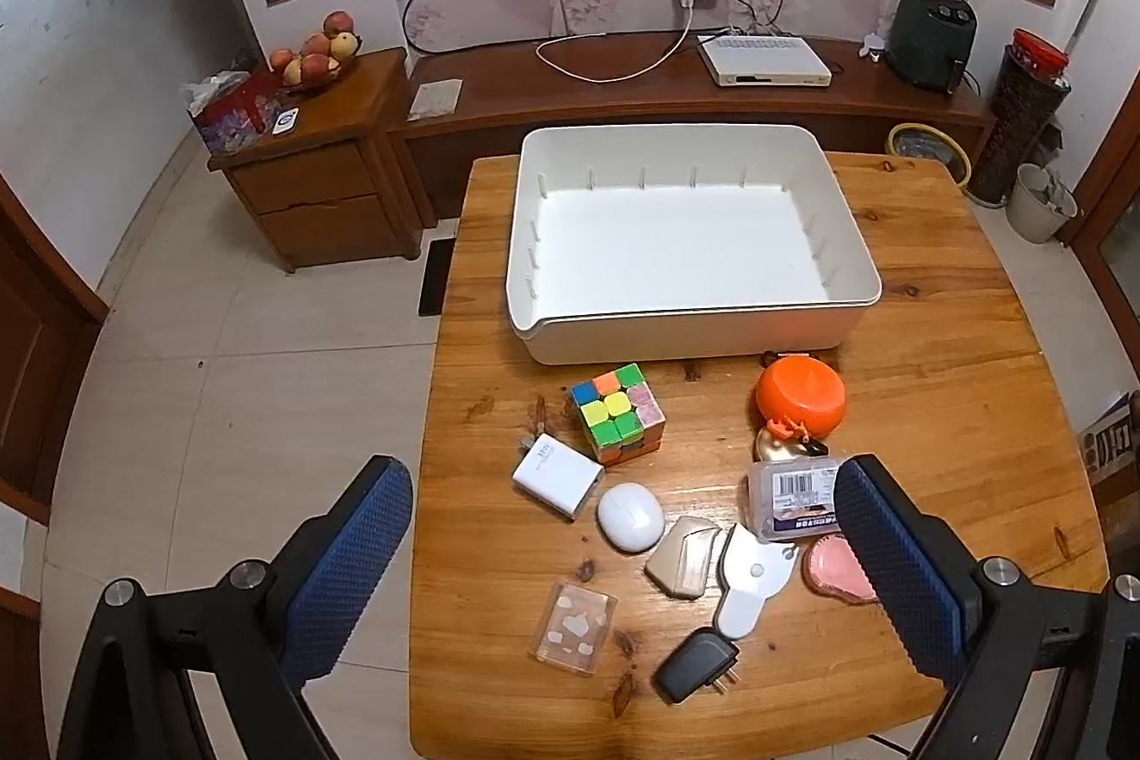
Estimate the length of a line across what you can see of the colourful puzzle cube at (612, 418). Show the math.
Physical size ≈ 5.5 cm
Edges: (585, 429), (654, 402)
Apparent size = √((654 − 585)² + (429 − 402)²) = 74 px
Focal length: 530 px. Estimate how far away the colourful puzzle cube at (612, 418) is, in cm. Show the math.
Depth = focal length × physical size ÷ apparent size = 530 × 5.5 ÷ 74 = 39.4 cm
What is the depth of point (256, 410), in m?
1.128
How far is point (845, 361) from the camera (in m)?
0.462
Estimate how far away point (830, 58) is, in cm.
134.8
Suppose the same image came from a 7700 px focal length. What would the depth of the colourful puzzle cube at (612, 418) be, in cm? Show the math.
Depth = focal length × physical size ÷ apparent size = 7700 × 5.5 ÷ 74 = 572.3 cm
